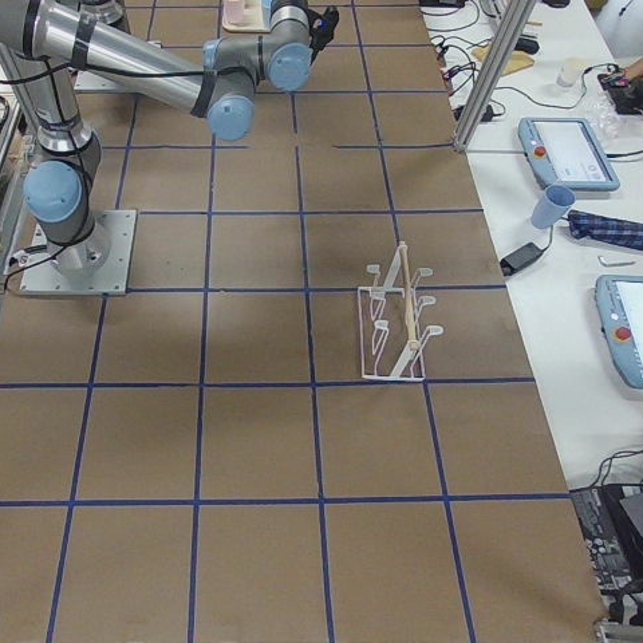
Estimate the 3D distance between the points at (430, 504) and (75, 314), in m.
0.858
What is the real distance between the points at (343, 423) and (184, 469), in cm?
33.5
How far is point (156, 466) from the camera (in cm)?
97.8
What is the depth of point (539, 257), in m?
1.308
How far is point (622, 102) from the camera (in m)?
1.592
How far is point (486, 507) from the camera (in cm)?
93.2
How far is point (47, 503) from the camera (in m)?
0.947
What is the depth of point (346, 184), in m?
1.347
